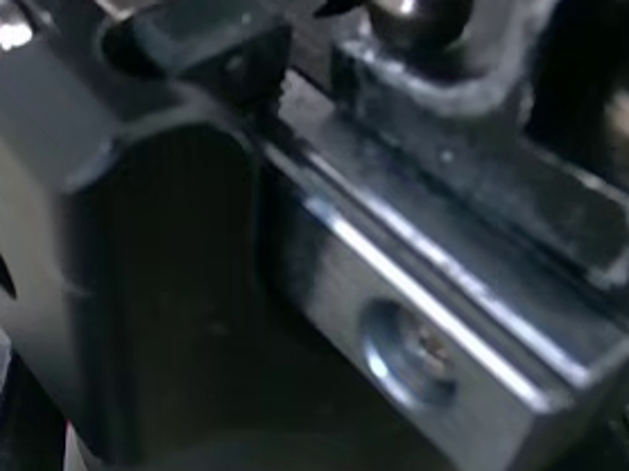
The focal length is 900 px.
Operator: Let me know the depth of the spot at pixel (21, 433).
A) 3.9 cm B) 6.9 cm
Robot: B) 6.9 cm
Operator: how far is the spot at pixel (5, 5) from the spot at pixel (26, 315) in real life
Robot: 2.1 cm
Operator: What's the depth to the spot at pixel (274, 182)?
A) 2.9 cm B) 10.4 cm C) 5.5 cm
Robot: C) 5.5 cm
